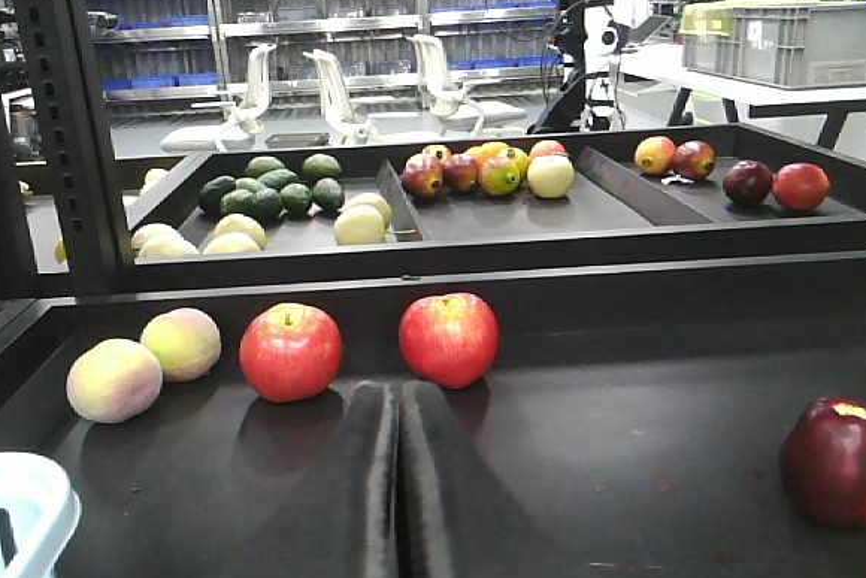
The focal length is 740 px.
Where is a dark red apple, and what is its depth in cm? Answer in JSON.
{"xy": [748, 179], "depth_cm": 120.6}
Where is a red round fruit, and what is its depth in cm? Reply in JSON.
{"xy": [290, 347], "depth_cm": 68.1}
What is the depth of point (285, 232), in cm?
124.5
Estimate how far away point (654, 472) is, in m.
0.580
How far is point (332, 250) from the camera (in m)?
0.914
